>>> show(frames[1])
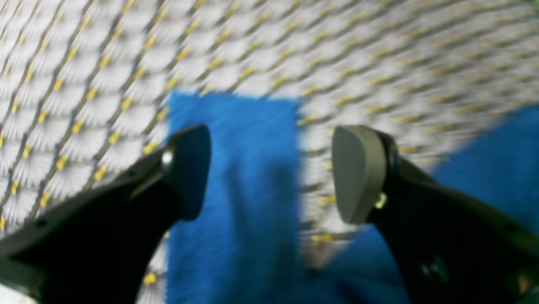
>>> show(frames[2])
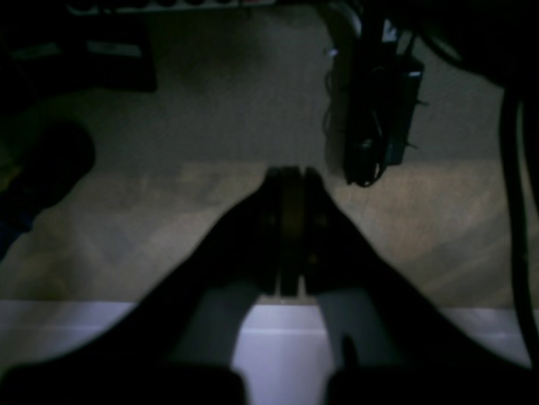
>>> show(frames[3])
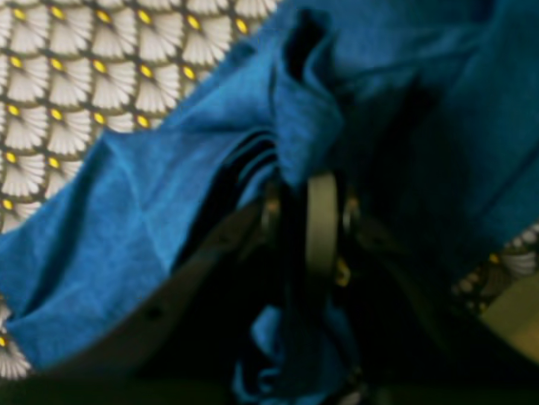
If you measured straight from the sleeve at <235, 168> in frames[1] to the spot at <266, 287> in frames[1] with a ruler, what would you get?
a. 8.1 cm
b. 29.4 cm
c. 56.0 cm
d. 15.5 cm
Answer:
a
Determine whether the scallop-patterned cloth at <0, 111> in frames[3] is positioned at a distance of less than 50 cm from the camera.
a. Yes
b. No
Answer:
a
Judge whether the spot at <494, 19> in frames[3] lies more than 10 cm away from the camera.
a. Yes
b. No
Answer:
a
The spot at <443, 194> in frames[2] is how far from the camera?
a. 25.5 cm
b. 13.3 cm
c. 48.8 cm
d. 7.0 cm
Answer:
c
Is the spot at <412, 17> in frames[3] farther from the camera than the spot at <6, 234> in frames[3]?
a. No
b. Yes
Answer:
a
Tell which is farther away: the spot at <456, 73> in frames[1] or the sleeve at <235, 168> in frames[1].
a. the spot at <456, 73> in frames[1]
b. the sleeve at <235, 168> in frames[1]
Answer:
a
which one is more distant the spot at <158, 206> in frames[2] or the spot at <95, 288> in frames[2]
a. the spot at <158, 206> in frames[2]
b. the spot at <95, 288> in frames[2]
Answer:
b
